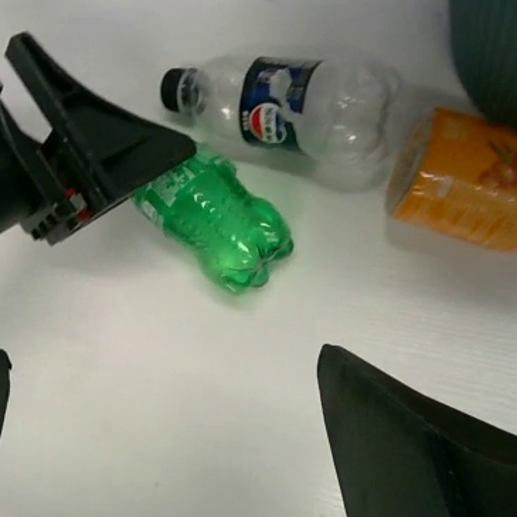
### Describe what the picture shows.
A robot's wrist camera looks down at a white surface with a green plastic bottle, a clear Pepsi bottle and an orange container on it, with dark gripper parts and other dark objects around the edges.

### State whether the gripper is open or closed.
It looks open.

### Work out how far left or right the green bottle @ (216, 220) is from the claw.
Right: 3cm

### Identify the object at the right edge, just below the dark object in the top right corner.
It is an orange cylindrical container with a printed, shiny surface.

